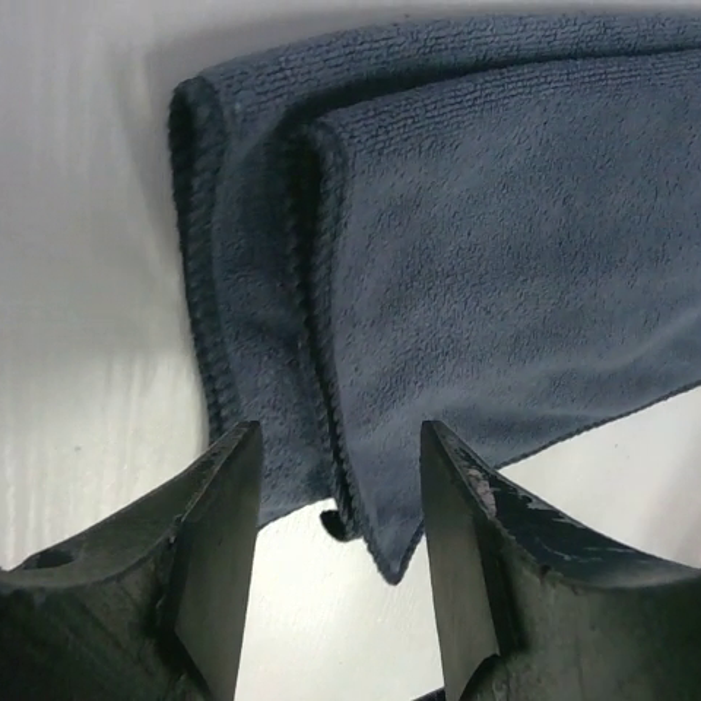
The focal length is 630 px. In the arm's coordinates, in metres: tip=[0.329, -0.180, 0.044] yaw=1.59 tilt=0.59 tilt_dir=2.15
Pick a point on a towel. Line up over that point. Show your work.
Towel: pixel (532, 218)
Where the gripper would land: (291, 376)
Gap right in the picture ≈ 0.078 m
Gap up in the picture ≈ 0.030 m
Picture right, in the arm's axes = (cos(yaw), sin(yaw)) = (cos(1.59), sin(1.59)) = (-0.019, 1.000)
Picture up, in the arm's axes = (-sin(yaw), cos(yaw)) = (-1.000, -0.019)
Move = gap right × picture right + gap up × picture up = 0.078 × (-0.019, 1.000) + 0.030 × (-1.000, -0.019) = (-0.031, 0.077) m
New position = tip + move = (0.329, -0.180) + (-0.031, 0.077) = (0.298, -0.103) m
Distance to move = √((-0.031)² + 0.077²) = 0.083 m
Lined up before moving (within 0.02 m)? 0.083 ≥ 0.02, so no
